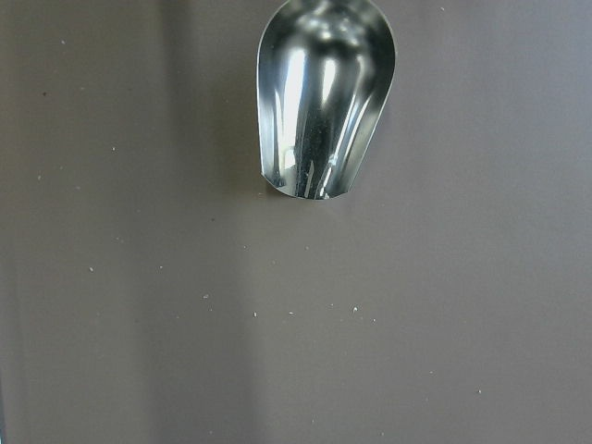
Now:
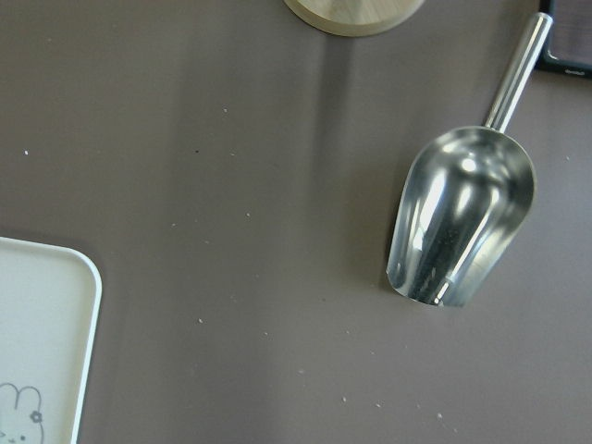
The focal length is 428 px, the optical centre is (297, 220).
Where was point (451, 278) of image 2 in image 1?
[333, 165]
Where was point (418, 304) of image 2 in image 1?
[311, 202]
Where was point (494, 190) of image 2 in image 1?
[357, 58]
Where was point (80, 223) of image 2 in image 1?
out of view
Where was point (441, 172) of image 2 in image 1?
[296, 55]
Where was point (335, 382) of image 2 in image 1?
[243, 300]
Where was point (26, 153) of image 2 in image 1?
out of view
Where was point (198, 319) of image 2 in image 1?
[89, 268]
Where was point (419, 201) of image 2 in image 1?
[278, 89]
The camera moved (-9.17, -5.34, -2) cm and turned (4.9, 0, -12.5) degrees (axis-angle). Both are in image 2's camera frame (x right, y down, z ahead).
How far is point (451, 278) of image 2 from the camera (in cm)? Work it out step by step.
Same point in image 1: (333, 165)
Lens distortion: small
Corrected for the turn = (333, 165) rotated by (-4.9, 0, 12.5) degrees = (340, 211)
Parallax in x = 340 - 451 = -111 px
Pixels from centre = 340 - 297 = 43 px
Depth = (focal length * move right - pixels from centre * move ahead) / parallax = (428 * (-9.17) - 43 * (-2)) / (-111) = (-3924.76 - (-86)) / (-111) = -3838.76 / (-111) = 34.6 cm
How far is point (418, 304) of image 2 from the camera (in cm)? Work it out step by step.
Same point in image 1: (311, 202)
Lens distortion: small
Corrected for the turn = (311, 202) rotated by (-4.9, 0, 12.5) degrees = (311, 242)
Parallax in x = 311 - 418 = -107 px
Pixels from centre = 311 - 297 = 14 px
Depth = (focal length * move right - pixels from centre * move ahead) / parallax = (428 * (-9.17) - 14 * (-2)) / (-107) = (-3924.76 - (-28)) / (-107) = -3896.76 / (-107) = 36.4 cm
